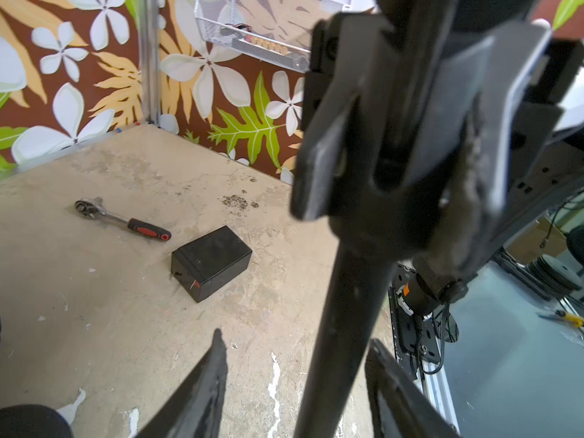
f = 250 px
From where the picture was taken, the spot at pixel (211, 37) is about 50.4 cm away.
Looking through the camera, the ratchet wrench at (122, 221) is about 41.6 cm away.
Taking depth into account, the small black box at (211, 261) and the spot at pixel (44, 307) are 19.4 cm apart.
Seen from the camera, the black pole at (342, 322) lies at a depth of 7.1 cm.
